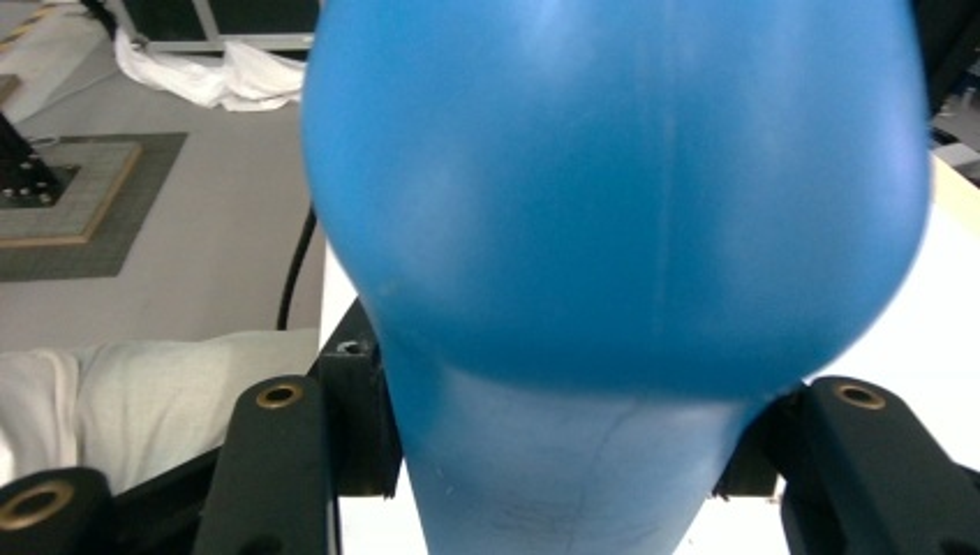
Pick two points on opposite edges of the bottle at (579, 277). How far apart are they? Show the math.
Real span ≈ 5.0 cm
Edge pixels: (352, 277), (904, 277)
Span in the image = 904 − 352 = 552 px
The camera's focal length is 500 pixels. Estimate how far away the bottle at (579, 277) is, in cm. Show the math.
Distance from the camera = focal length × real span ÷ span in the image = 500 × 5.0 ÷ 552 = 4.5 cm
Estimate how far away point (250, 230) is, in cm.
133.7
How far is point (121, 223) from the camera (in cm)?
132.3
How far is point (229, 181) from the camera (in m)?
1.468
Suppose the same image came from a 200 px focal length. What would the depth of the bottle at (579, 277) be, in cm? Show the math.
Distance from the camera = focal length × real span ÷ span in the image = 200 × 5.0 ÷ 552 = 1.8 cm
